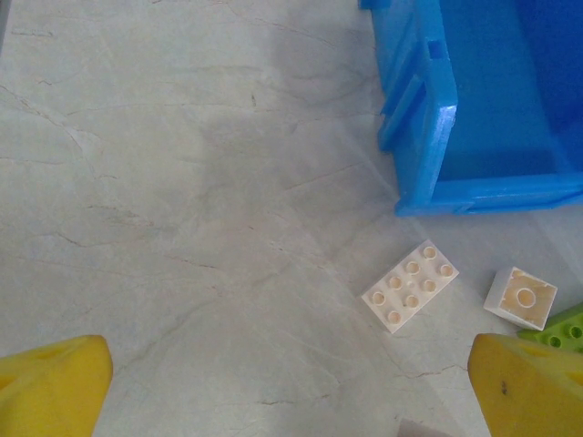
Q: Project the fingertip-to-lime green brick at x=563, y=328 vector onto the approach axis: how long is it?
A: about 11.1 centimeters
Q: The gripper must shift which way to line up with the lime green brick at x=563, y=328, left or right?
A: right
